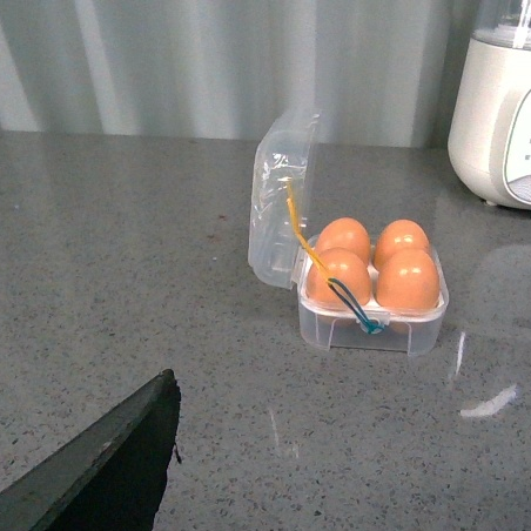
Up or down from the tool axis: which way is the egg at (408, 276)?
It's down in the gripper's frame.

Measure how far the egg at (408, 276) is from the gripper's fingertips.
Something like 19.8 cm.

